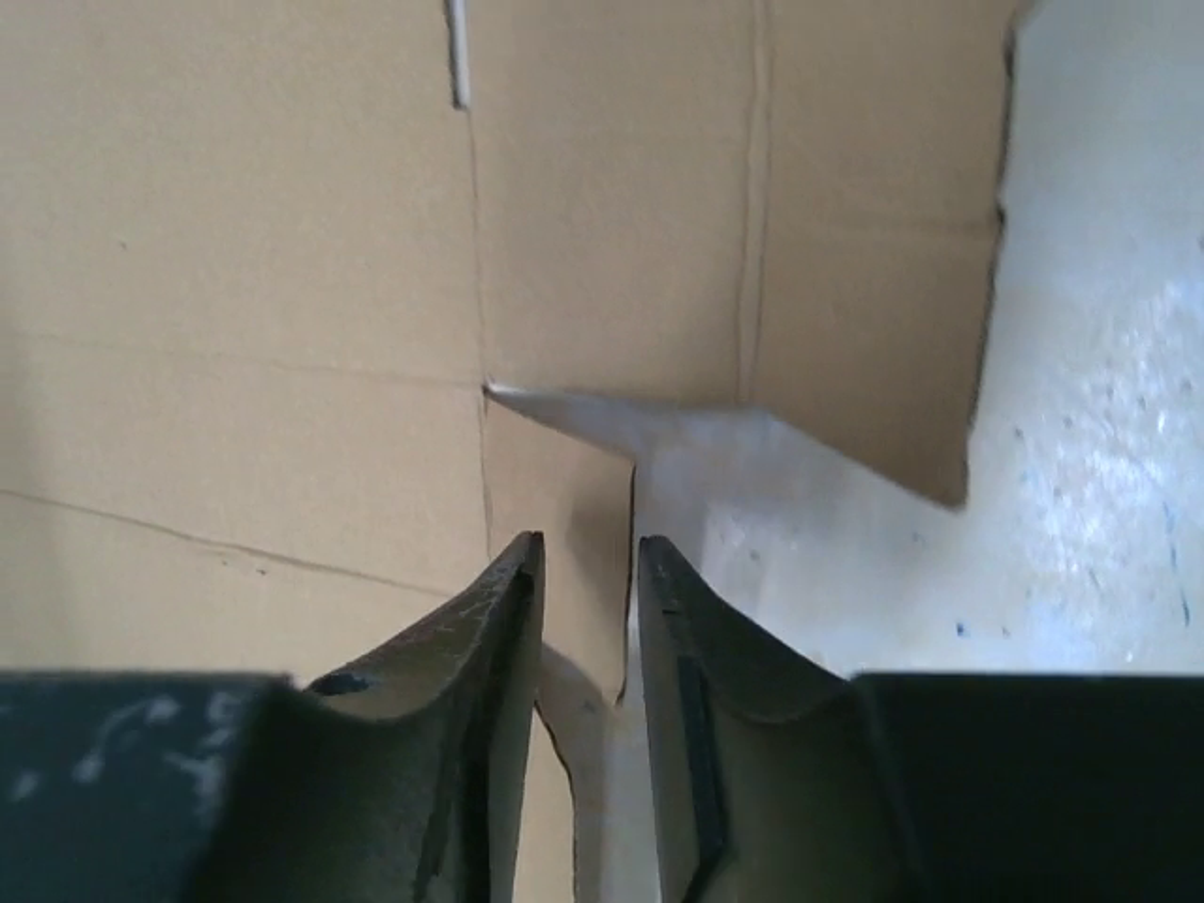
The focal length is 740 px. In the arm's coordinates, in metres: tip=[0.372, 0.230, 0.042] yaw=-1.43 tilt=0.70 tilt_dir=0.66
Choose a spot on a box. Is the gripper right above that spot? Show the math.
Box: at (245, 245)
Going straight down, the gripper lands at: (629, 514)
Offset right in the picture: about -0.108 m
Offset up in the picture: about 0.061 m
Picture right, in the arm's axes = (cos(yaw), sin(yaw)) = (cos(-1.43), sin(-1.43)) = (0.140, -0.990)
Picture up, in the arm's axes = (-sin(yaw), cos(yaw)) = (0.990, 0.140)
Move = offset right * picture right + offset up * picture up = -0.108 * (0.140, -0.990) + 0.061 * (0.990, 0.140) = (0.045, 0.115) m
Goal = tip + move = (0.372, 0.230) + (0.045, 0.115) = (0.417, 0.345) m
Distance to move = sqrt(0.045^2 + 0.115^2) = 0.123 m
Lined up (within 0.02 m)? 0.123 >= 0.02, so no
